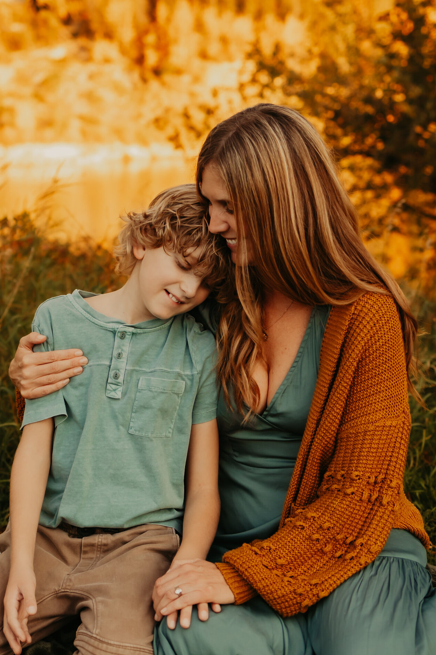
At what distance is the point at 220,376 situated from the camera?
2602mm

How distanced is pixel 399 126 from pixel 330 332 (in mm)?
6755

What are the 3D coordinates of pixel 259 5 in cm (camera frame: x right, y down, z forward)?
(308, -2376, 6201)

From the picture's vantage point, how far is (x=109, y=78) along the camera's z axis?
2152 inches

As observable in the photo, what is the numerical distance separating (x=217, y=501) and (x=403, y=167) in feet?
22.5

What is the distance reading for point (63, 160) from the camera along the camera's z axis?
15.6 ft

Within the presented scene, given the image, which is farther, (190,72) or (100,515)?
(190,72)

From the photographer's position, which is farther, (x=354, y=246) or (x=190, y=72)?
(x=190, y=72)

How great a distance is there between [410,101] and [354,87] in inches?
24.4

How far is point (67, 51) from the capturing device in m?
57.3

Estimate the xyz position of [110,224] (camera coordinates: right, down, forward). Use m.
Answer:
(-0.80, -0.76, 6.21)

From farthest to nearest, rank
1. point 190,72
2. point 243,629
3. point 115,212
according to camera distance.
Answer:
1. point 190,72
2. point 115,212
3. point 243,629

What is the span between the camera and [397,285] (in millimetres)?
2574

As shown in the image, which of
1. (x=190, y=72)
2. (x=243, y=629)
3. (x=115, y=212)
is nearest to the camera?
(x=243, y=629)

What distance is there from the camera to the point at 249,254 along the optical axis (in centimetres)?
246

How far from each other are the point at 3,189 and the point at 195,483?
131 inches

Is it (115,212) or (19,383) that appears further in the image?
(115,212)

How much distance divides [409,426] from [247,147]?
2.97 ft

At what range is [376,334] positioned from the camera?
8.10ft

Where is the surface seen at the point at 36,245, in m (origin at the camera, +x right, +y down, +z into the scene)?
(-1.08, -0.49, 5.02)

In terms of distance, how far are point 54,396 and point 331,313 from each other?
33.5 inches

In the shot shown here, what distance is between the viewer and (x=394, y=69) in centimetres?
867

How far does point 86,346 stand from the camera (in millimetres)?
2561
